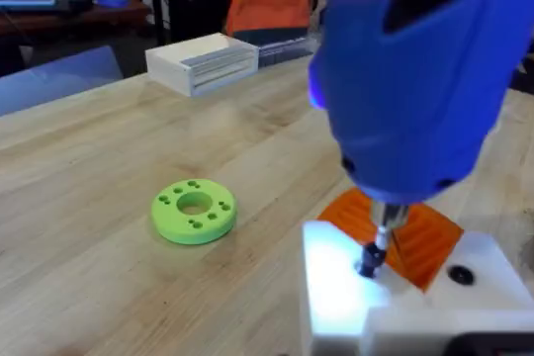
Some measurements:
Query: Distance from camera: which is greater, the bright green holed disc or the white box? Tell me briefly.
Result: Looks like the white box.
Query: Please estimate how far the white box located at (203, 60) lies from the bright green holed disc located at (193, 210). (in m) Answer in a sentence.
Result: They're about 0.347 m apart.
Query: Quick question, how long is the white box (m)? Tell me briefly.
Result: Roughly 0.214 m at its longest.
